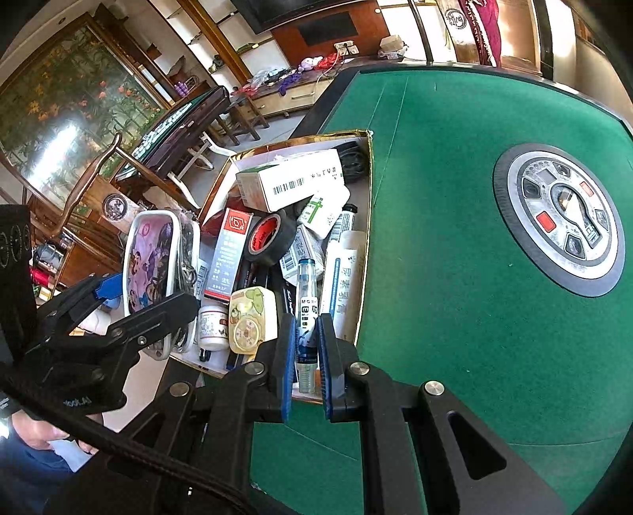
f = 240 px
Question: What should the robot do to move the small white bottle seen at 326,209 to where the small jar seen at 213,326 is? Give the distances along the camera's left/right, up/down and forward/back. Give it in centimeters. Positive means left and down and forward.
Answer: 11.0, 11.3, 0.2

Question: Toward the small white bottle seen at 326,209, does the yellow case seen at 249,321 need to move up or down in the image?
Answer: up

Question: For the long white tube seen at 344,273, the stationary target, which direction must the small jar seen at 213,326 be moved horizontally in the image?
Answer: right

